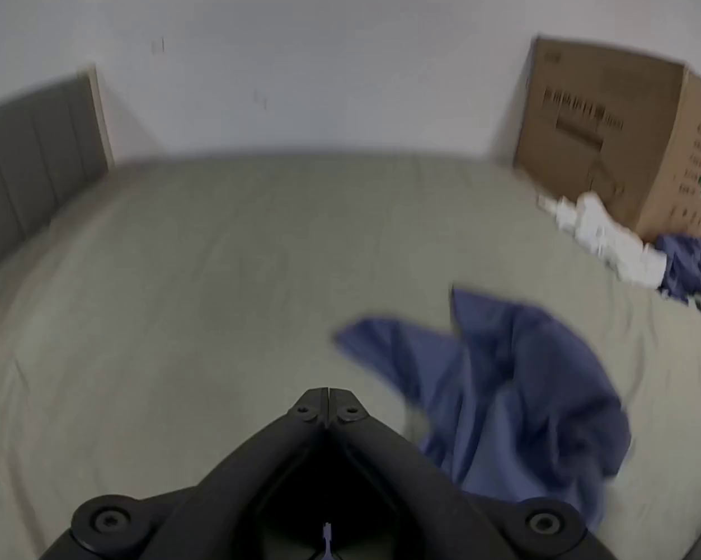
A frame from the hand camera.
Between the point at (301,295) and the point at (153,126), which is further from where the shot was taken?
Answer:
the point at (153,126)
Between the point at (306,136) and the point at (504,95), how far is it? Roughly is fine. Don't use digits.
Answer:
seventy-one centimetres
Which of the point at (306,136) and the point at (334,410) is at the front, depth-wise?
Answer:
the point at (334,410)
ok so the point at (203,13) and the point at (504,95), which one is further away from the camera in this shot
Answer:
the point at (504,95)
